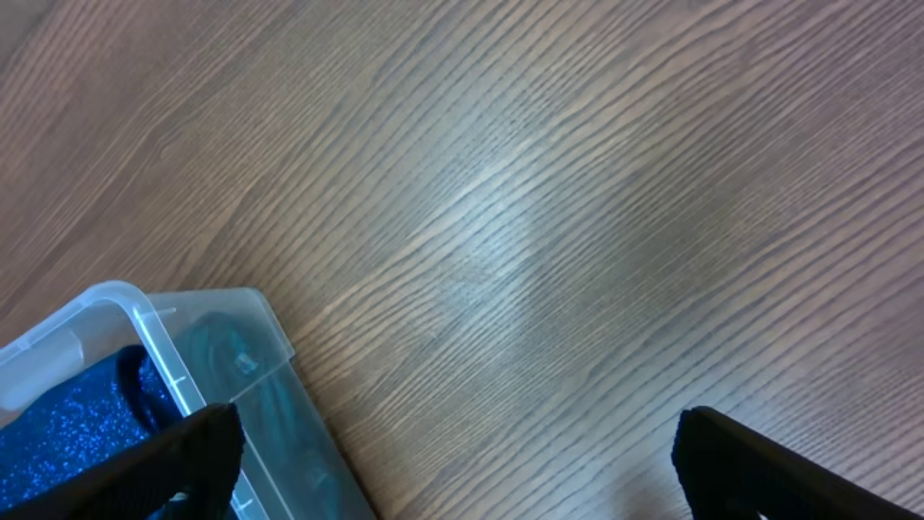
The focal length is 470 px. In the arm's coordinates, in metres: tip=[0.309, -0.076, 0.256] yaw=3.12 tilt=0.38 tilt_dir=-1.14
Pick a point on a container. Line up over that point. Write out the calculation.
Container: at (296, 484)
Where the gripper would land: (520, 273)
Error right in the image ≈ -0.157 m
Error up in the image ≈ -0.154 m
Image right, in the arm's axes = (cos(yaw), sin(yaw)) = (cos(3.12), sin(3.12)) = (-1.000, 0.022)
Image up, in the arm's axes = (-sin(yaw), cos(yaw)) = (-0.022, -1.000)
Move = error right × image right + error up × image up = -0.157 × (-1.000, 0.022) + (-0.154) × (-0.022, -1.000) = (0.160, 0.151) m
Target = tip + move = (0.309, -0.076) + (0.160, 0.151) = (0.469, 0.075) m
Distance to move = √(0.160² + 0.151²) = 0.220 m
Already lined up (within 0.02 m)? 0.220 ≥ 0.02, so no
